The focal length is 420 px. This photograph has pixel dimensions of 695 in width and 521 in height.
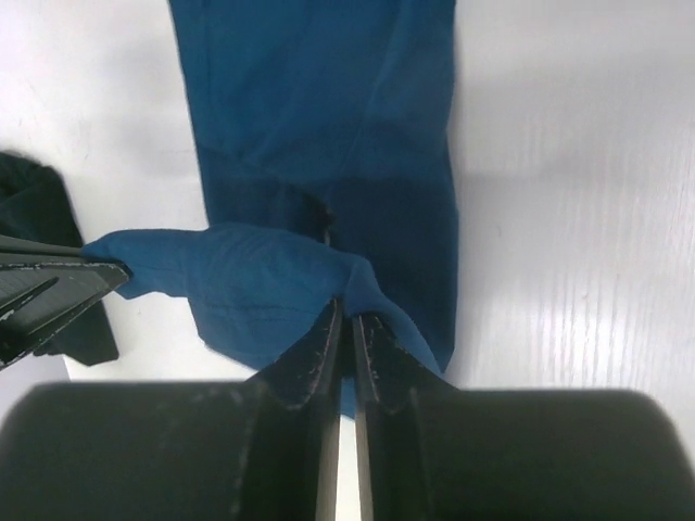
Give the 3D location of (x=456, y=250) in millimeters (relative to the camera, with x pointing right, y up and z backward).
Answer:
(57, 8, -224)

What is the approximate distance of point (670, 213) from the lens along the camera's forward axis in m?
0.173

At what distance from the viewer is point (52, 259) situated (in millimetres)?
230

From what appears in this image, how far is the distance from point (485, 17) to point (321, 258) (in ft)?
0.454

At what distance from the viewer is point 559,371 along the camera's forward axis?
21.7 cm

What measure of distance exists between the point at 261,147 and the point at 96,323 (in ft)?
1.239

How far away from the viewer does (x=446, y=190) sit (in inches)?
8.44

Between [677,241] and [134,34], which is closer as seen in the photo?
[677,241]

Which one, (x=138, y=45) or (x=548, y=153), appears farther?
(x=138, y=45)

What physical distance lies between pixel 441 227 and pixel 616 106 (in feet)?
0.299

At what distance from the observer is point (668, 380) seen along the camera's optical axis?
0.190 meters

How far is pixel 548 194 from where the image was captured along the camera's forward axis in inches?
7.77

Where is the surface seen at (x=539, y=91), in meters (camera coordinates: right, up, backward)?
(0.085, 0.078, -0.188)

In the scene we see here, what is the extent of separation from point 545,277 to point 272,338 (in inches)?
5.33

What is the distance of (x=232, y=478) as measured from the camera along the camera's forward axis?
33 mm

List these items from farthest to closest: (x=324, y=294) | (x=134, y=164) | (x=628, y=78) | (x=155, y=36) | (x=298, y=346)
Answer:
(x=134, y=164) > (x=155, y=36) > (x=628, y=78) > (x=324, y=294) > (x=298, y=346)

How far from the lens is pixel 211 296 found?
19.2 cm

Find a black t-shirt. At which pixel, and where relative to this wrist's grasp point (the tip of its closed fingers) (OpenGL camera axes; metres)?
(33, 201), offset (-0.358, 0.092, -0.328)
